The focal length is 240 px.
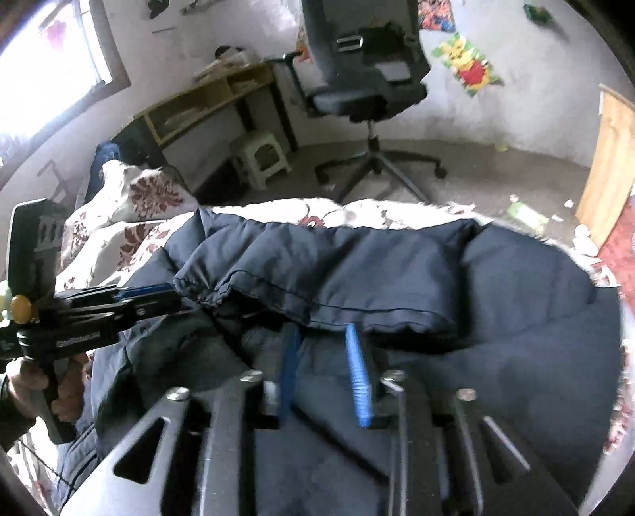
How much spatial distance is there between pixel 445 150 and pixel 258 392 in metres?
1.626

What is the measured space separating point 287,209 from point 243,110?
1626mm

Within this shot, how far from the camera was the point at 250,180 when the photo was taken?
1.378 meters

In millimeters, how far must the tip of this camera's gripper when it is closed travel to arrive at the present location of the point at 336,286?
48

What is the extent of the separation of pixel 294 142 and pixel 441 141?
1069mm

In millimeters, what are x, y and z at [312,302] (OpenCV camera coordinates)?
(-7, 23, 169)

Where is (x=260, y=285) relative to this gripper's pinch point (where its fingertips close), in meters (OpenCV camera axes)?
(-0.045, -0.025, 0.042)

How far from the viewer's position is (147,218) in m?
0.476

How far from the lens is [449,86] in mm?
1041

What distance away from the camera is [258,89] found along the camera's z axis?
114.3 centimetres

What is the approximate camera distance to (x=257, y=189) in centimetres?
136.8

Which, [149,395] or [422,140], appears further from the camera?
[422,140]

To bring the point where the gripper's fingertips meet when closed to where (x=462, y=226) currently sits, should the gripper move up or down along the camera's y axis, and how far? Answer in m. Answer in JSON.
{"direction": "up", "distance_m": 0.072}

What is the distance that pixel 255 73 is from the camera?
110.0cm

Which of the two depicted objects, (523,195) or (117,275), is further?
(523,195)

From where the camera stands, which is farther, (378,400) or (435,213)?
(435,213)

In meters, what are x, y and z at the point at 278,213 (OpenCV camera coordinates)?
(-0.065, -0.085, 0.359)

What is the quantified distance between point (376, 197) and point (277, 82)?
1.137 metres

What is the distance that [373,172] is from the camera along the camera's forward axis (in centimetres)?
117.6

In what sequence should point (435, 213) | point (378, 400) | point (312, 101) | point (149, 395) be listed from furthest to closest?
1. point (312, 101)
2. point (435, 213)
3. point (149, 395)
4. point (378, 400)

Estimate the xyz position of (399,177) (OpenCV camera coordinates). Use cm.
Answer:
(34.9, -41.1, 99.9)

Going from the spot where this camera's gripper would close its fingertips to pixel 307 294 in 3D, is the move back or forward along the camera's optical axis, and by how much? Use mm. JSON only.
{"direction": "forward", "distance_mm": 41}

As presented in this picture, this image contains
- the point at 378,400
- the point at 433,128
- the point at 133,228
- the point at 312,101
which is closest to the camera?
the point at 378,400

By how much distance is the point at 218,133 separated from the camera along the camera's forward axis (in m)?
1.377

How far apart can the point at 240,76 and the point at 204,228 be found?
131.8cm

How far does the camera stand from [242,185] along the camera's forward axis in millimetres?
1452

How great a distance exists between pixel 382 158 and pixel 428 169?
0.324 metres
